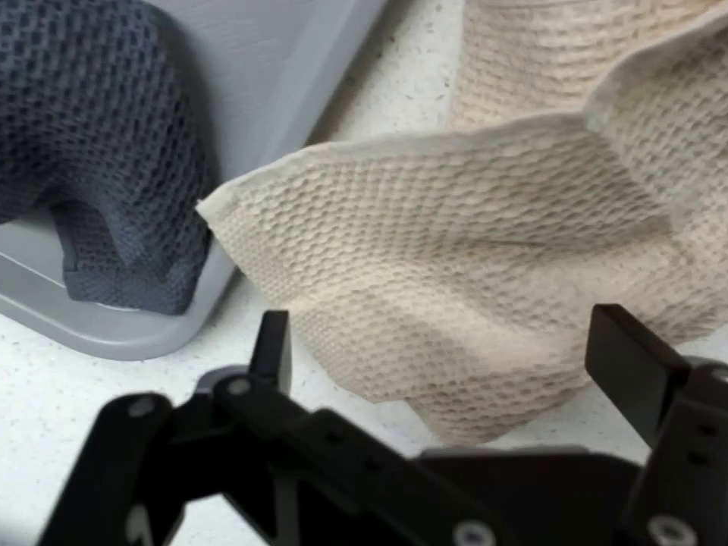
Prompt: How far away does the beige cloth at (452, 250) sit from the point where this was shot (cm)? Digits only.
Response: 19.9

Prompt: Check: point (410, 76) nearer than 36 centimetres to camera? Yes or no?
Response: Yes

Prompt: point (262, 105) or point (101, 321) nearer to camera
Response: point (262, 105)

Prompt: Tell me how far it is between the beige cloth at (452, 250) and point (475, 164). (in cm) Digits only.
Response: 4.7

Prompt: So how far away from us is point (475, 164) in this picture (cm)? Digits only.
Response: 15.8

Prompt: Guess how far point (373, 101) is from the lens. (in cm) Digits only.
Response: 20.8

